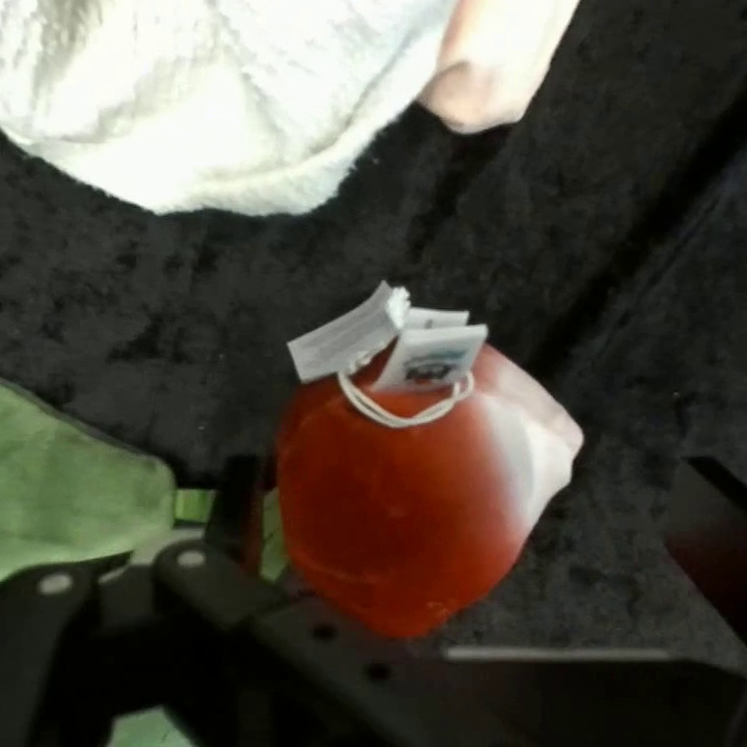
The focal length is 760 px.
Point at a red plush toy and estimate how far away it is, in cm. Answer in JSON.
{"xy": [384, 509], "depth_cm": 17.1}
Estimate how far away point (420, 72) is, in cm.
15.8
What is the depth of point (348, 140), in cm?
15.8
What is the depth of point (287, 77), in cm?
14.8
